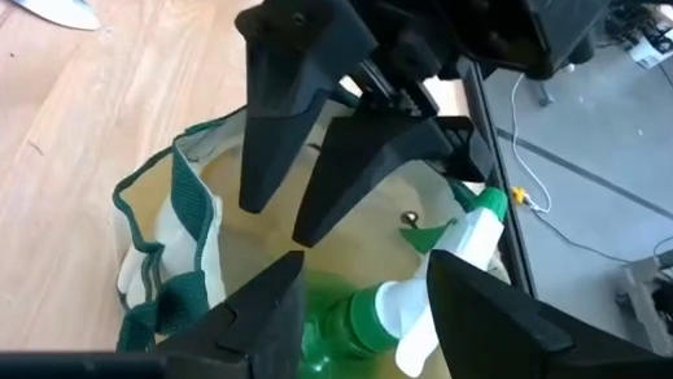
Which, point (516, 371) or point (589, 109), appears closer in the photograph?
point (516, 371)

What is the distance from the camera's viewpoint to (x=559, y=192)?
230.0 cm

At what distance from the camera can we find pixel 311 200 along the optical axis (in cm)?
17.4

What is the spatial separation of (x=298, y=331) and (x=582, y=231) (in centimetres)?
249.6

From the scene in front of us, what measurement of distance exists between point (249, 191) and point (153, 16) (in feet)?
1.007

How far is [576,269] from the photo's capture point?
6.636 ft

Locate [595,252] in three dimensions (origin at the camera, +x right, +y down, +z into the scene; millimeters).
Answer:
(1328, 323, 2184)

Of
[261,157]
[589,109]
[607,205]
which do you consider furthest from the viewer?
[589,109]

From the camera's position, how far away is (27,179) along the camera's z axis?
0.257m

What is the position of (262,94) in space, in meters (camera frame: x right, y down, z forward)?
(-0.028, -0.035, 0.157)

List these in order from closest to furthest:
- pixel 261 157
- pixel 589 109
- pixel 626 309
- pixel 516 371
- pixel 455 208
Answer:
pixel 516 371 < pixel 261 157 < pixel 455 208 < pixel 626 309 < pixel 589 109

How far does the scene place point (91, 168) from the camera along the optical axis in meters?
0.281

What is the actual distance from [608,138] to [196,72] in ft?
11.091

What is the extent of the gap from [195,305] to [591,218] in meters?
2.636

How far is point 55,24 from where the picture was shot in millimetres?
321

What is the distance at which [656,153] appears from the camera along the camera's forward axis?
3.353m

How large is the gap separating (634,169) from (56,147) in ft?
11.589

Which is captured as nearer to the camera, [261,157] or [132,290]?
[261,157]

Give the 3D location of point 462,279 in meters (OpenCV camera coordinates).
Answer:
(0.025, 0.018, 0.086)

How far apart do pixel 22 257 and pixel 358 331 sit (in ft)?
0.648

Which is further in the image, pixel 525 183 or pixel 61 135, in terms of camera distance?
pixel 525 183

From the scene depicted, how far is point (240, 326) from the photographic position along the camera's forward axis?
65mm

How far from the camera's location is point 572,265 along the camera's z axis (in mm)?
2022
